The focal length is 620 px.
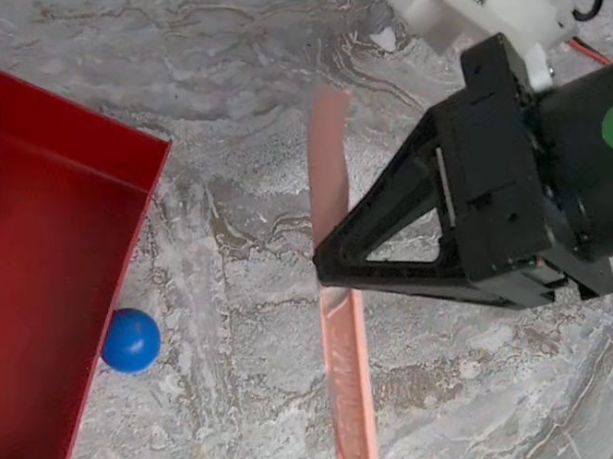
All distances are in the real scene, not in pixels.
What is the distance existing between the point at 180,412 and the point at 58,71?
0.200m

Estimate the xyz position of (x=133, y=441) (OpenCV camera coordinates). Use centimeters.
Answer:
(-9.5, 10.8, 32.4)

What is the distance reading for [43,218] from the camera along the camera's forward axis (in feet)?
1.112

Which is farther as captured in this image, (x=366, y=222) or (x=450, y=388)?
(x=450, y=388)

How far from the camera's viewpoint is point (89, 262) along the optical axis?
1.120 ft

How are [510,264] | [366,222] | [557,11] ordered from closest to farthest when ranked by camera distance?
1. [510,264]
2. [366,222]
3. [557,11]

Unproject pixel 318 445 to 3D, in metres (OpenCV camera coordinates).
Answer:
(0.006, 0.122, 0.362)

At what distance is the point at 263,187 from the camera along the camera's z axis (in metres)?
0.400

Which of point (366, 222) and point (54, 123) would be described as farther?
point (54, 123)

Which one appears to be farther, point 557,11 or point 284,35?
point 284,35

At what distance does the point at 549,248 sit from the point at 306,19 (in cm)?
31.1

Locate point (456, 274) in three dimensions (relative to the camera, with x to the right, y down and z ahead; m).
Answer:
(0.049, 0.014, 0.204)

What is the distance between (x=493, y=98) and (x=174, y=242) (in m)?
0.221

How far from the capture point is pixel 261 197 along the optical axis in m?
0.397

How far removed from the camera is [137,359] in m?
0.297

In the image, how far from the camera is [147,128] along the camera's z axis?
1.255 feet

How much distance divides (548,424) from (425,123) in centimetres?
29.4

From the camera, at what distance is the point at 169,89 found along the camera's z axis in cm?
39.6

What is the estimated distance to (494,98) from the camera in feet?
0.658

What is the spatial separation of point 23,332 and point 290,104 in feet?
0.711

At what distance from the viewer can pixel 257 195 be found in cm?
39.7

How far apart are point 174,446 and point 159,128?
0.179 meters

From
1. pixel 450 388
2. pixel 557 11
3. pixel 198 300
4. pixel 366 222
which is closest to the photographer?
pixel 366 222
